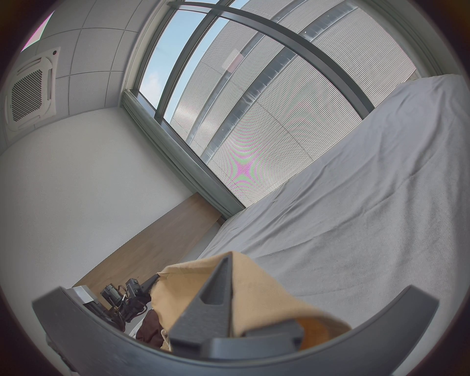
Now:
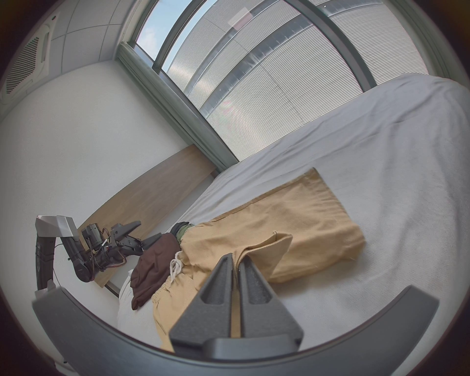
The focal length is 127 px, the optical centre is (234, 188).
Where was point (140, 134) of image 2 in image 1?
[144, 184]
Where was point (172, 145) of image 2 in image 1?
[176, 195]
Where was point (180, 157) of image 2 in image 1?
[184, 207]
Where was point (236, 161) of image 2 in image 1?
[242, 208]
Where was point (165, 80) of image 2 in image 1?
[167, 130]
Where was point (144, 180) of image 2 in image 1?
[148, 233]
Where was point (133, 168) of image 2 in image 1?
[138, 220]
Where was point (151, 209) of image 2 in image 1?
[156, 263]
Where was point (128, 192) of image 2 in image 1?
[132, 245]
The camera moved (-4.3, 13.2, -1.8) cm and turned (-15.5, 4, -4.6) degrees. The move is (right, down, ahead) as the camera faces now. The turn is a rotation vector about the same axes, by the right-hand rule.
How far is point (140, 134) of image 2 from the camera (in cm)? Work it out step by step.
Same point in image 1: (144, 184)
Lens distortion: too large to triangulate
Depth ≈ 104.1 cm
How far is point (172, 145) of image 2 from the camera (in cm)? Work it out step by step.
Same point in image 1: (176, 195)
Lens distortion: too large to triangulate
Depth ≈ 127.0 cm
